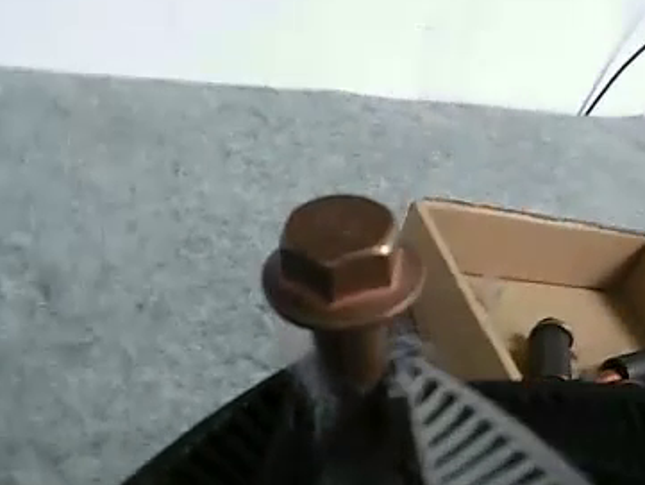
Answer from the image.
> what's the real distance the bolt at (342, 269) to the surface at (513, 306)
~29.9 cm
> For this image, is the box at (508, 228) less than 30 cm away from the camera?
nope
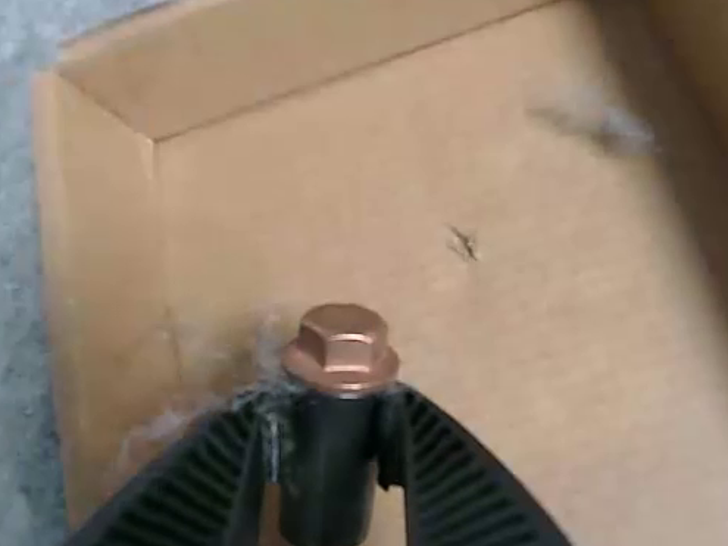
> what's the real distance the surface at (30, 247) to the surface at (347, 71)
~11.0 cm
> For this image, is the black cylindrical sleeve at (322, 480) less than 9 cm away from the camera?
nope
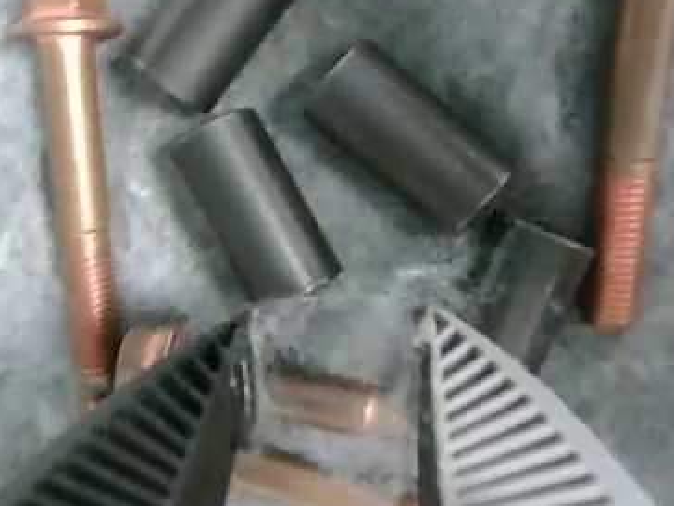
> what's the real distance the short copper bolt at (317, 404) to the surface at (671, 492)
~7.0 cm
> For this image, is the short copper bolt at (317, 404) less than 7.7 cm away from the camera?
nope
